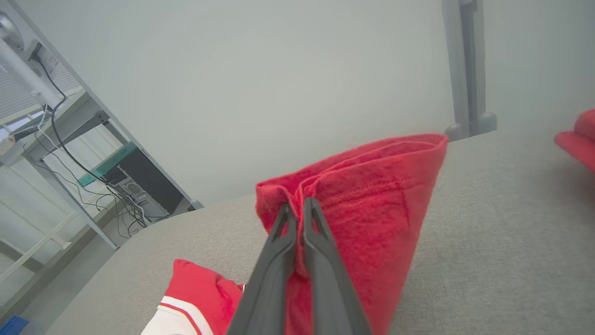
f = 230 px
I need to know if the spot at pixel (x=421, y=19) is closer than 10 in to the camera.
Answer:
Nope
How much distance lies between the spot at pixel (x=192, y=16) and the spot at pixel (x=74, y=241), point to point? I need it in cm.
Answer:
208.1
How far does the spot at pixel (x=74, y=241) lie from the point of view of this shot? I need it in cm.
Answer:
172.5
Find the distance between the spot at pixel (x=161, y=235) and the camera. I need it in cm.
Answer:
55.8
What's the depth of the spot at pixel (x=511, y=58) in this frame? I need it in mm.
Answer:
441
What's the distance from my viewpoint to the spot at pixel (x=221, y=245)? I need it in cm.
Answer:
38.9
